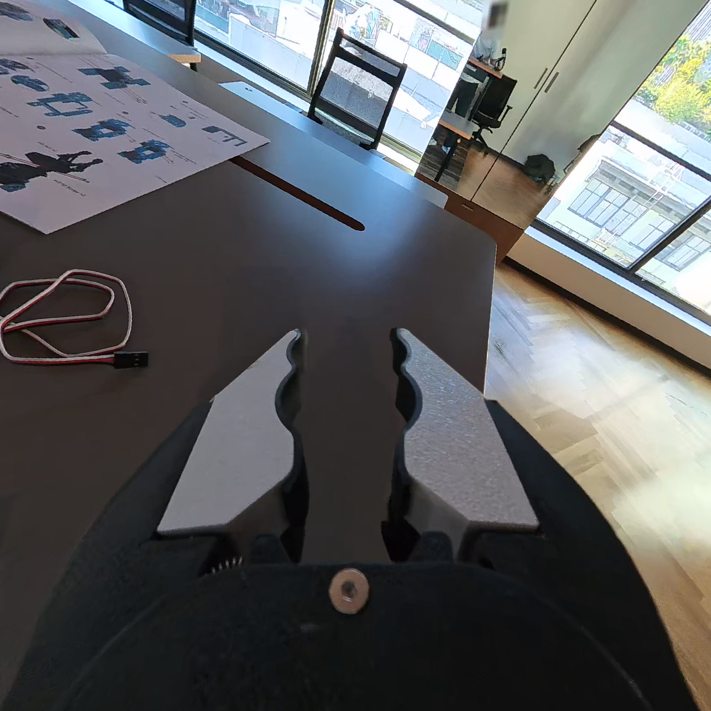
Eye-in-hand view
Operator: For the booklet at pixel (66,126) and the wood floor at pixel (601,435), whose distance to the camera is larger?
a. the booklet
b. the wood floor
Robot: b.
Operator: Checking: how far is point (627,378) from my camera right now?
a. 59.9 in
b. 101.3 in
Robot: b.
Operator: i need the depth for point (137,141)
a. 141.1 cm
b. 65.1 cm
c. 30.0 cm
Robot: c.
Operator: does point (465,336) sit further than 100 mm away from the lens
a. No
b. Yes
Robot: b.
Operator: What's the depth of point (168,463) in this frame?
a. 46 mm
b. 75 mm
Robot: b.
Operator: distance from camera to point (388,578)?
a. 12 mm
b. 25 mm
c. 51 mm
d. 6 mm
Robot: c.
